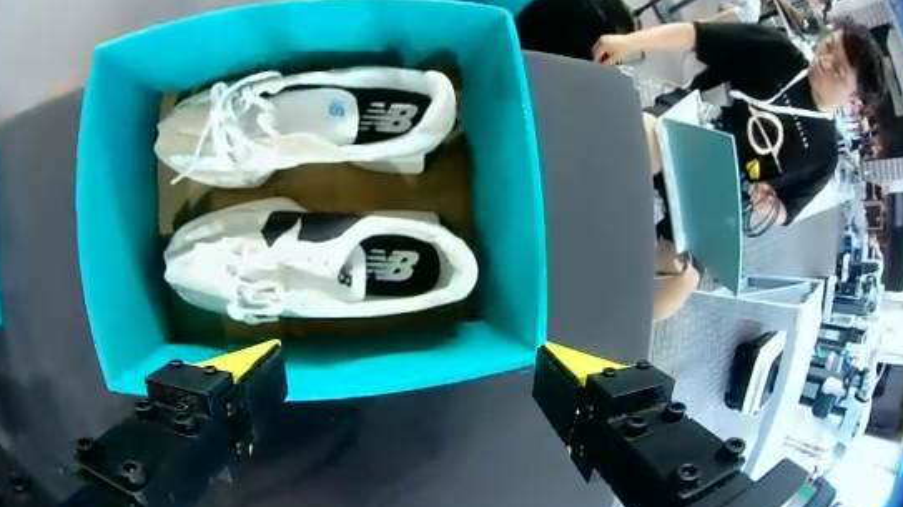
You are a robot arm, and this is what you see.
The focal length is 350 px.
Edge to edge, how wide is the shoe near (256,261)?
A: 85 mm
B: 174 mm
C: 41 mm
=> A
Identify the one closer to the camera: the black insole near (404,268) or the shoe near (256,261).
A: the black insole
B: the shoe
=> B
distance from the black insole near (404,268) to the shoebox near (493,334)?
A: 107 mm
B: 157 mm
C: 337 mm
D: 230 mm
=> A
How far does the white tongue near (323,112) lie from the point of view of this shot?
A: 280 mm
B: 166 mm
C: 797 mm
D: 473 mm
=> A
